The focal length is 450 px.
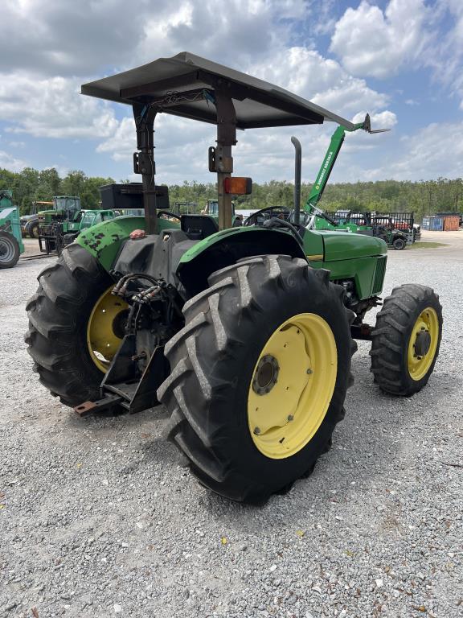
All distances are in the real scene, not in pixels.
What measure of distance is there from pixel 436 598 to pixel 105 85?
3361 mm

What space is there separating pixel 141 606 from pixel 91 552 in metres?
0.42

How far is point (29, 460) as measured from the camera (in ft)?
9.50

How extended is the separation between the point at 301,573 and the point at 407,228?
25.6 metres

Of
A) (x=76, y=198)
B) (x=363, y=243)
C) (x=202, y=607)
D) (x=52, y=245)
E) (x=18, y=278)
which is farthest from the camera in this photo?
(x=76, y=198)

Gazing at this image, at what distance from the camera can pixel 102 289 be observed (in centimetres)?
320

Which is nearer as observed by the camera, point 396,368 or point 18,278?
point 396,368

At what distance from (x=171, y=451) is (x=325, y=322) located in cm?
135

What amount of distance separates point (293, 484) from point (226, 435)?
2.71 ft

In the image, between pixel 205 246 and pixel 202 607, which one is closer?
pixel 202 607

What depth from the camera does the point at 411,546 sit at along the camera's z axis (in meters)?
2.14

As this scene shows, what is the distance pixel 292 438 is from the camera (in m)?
2.57

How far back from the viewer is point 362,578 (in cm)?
196

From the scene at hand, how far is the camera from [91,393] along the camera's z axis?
3291 mm

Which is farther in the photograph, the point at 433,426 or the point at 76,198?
the point at 76,198

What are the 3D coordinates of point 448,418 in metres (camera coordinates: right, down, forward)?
(1.69, 0.85, 3.46)

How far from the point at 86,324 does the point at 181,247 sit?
3.23ft

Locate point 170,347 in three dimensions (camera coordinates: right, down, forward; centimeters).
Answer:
(-28, 18, 208)

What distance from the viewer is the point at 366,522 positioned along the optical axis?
2.30 metres

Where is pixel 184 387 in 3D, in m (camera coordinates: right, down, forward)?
(-0.21, 0.35, 2.01)

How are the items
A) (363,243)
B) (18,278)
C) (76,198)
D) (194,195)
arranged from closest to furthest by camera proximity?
(363,243), (18,278), (76,198), (194,195)

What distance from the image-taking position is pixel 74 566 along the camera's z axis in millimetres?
2027

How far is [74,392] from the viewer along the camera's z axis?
3221 mm
